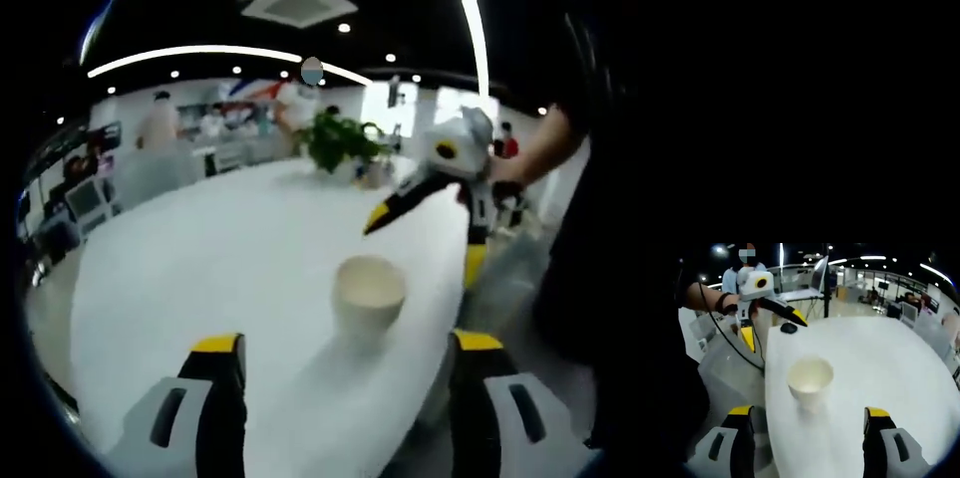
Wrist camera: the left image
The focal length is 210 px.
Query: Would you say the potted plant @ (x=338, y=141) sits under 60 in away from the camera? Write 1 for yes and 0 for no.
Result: 1
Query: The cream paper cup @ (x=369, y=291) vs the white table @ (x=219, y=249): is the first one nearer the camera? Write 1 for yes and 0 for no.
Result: 1
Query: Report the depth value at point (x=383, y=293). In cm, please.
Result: 19.3 cm
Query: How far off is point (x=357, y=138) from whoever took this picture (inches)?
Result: 28.8 in
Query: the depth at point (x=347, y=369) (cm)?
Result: 22.2 cm
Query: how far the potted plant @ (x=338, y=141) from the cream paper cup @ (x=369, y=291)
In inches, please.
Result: 26.6 in
